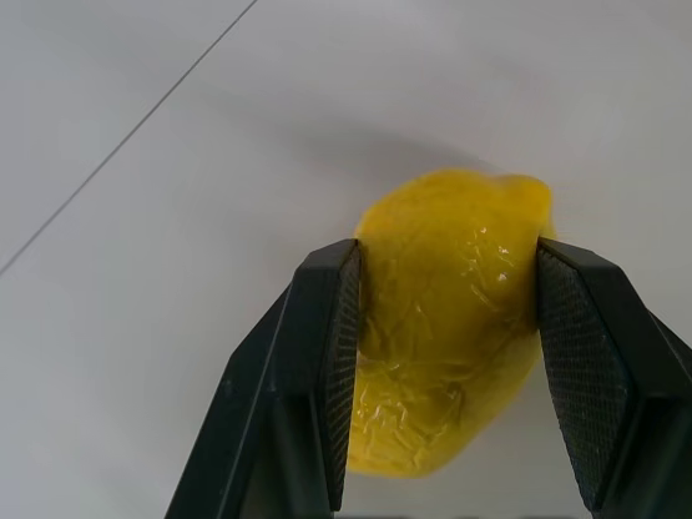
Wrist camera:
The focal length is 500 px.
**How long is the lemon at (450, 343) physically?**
5.7 centimetres.

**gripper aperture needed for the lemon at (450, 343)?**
3.3 centimetres wide.

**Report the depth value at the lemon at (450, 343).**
Looks like 8.7 centimetres.

